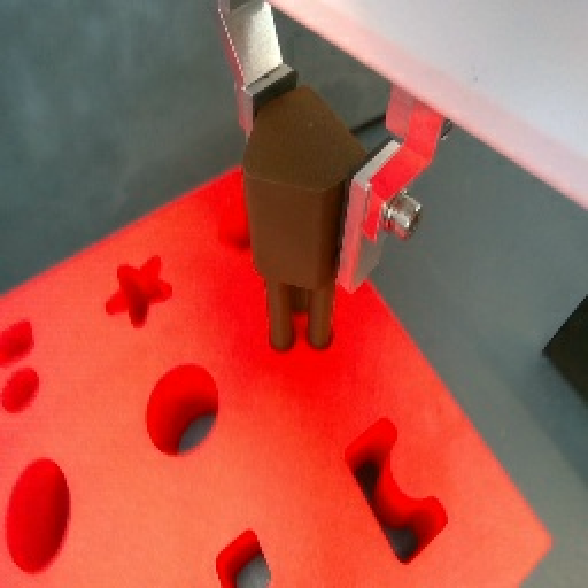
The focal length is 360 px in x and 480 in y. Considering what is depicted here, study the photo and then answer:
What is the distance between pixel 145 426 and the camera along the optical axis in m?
0.173

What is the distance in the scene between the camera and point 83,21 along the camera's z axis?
0.262m

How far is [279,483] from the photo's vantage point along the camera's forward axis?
0.521 feet

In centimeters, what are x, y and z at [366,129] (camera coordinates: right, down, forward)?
(7.7, -12.2, 34.8)

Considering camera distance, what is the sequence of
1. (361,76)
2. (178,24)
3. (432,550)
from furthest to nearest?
(361,76) > (178,24) > (432,550)

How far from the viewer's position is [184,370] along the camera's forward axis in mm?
190

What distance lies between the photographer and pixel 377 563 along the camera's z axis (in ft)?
0.469

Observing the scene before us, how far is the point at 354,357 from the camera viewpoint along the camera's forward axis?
18.5 cm

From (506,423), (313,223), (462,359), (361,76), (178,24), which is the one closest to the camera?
(313,223)

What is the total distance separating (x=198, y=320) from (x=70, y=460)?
7.8 cm

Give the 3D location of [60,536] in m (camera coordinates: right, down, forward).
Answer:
(-0.116, 0.092, 0.183)

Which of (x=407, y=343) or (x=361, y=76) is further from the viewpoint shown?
(x=361, y=76)

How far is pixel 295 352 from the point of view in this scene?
0.187 meters

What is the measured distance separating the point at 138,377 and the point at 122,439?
0.025 metres

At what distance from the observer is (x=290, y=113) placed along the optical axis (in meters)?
0.129

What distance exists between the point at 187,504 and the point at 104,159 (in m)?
0.213

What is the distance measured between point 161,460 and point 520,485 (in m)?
0.194

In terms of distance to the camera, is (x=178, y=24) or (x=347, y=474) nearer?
(x=347, y=474)

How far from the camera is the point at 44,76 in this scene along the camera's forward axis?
0.844 ft

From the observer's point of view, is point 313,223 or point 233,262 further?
point 233,262

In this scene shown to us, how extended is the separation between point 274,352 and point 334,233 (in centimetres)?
8.2

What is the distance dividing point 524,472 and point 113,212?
1.016ft

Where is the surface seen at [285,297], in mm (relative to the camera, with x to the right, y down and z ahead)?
(0, 0, 160)
